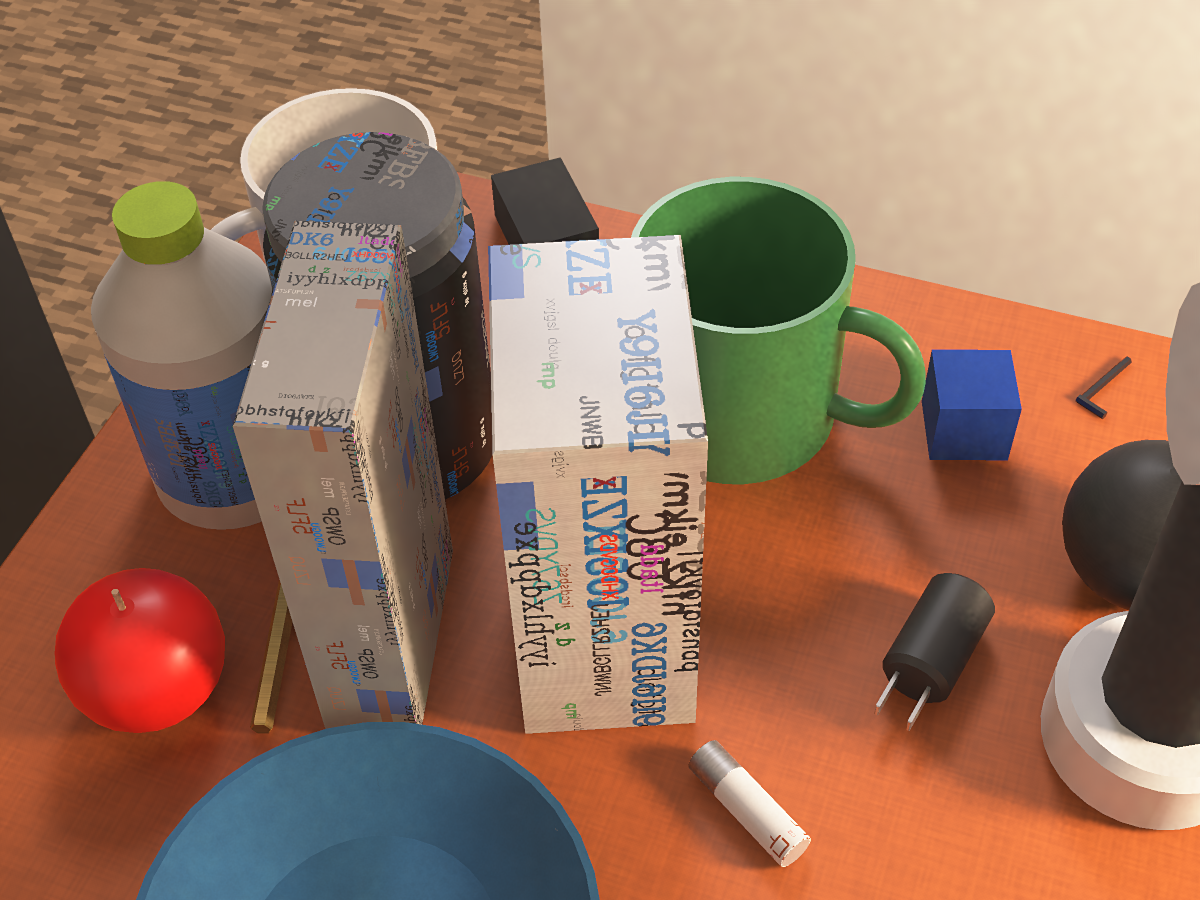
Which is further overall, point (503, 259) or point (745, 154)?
point (745, 154)

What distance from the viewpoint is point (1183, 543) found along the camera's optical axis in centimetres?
49.1

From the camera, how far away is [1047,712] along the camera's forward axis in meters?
0.588

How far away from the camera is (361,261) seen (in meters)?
0.511

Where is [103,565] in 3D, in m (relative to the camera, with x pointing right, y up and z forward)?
(-0.203, -0.047, 0.661)

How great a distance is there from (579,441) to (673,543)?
0.191 feet

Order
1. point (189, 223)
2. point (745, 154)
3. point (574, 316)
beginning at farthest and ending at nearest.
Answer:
1. point (745, 154)
2. point (189, 223)
3. point (574, 316)

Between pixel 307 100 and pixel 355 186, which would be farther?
pixel 307 100

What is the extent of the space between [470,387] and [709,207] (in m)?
0.128

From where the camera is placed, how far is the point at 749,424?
2.133ft

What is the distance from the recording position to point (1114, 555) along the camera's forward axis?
597mm

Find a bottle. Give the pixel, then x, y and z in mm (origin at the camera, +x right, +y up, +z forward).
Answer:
[183, 349], at (-152, 37, 592)

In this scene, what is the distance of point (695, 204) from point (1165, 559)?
254 mm

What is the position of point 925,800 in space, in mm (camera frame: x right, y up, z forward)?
(118, -127, 586)

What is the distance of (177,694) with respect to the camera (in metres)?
0.582

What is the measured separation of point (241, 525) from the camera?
2.201ft

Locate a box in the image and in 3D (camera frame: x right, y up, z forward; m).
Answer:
(350,470), at (-0.074, -0.006, 0.481)

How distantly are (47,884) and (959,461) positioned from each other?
15.54 inches

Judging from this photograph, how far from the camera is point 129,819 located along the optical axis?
0.588 m
